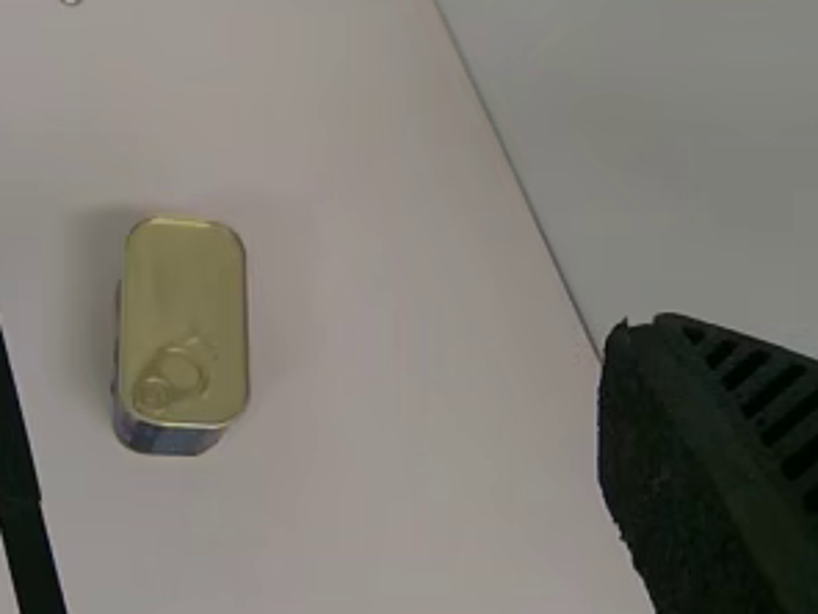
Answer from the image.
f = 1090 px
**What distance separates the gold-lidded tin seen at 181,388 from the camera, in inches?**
approximately 18.2in

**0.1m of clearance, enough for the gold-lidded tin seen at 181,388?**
yes

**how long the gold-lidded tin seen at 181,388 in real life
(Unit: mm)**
approximately 107mm

